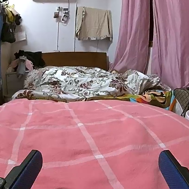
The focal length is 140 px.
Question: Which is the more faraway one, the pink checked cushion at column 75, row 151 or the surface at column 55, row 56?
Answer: surface at column 55, row 56

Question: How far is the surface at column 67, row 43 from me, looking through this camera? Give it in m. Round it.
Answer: 2.70

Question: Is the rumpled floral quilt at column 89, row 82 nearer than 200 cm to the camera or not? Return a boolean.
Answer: True

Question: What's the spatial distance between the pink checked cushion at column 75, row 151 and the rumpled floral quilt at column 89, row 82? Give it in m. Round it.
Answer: 1.06

